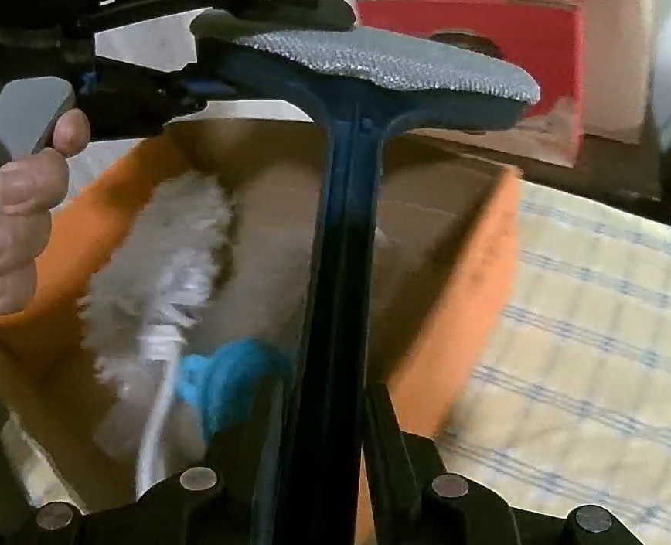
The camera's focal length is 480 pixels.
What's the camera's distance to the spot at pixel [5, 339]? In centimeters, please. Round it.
About 30 centimeters.
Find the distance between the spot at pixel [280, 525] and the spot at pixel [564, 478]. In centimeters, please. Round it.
About 18 centimeters.
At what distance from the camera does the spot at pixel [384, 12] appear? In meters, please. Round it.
About 0.59 meters.
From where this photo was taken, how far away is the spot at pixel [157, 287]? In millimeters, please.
About 263 millimeters.
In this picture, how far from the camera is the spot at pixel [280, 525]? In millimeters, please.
About 92 millimeters.
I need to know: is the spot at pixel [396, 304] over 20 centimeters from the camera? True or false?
True.
